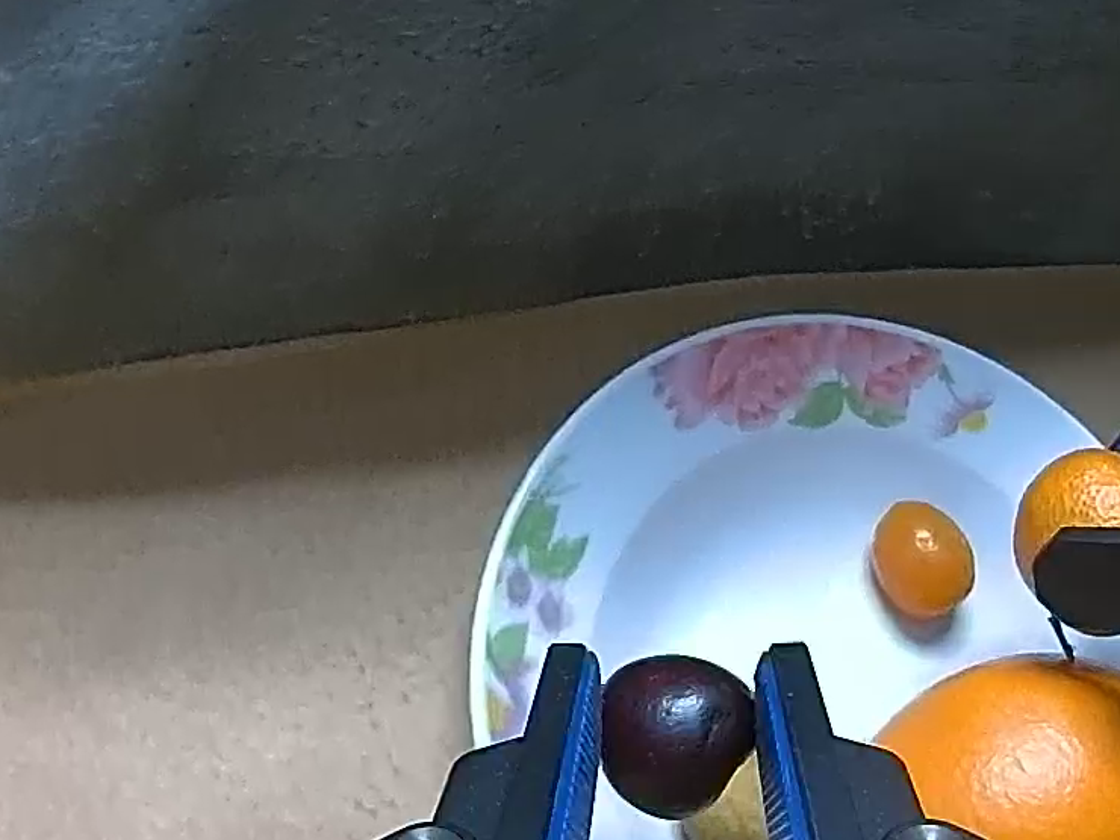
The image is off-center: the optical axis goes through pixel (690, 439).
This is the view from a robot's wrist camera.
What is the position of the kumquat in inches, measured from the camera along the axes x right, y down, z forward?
(2.3, 1.1, 8.0)
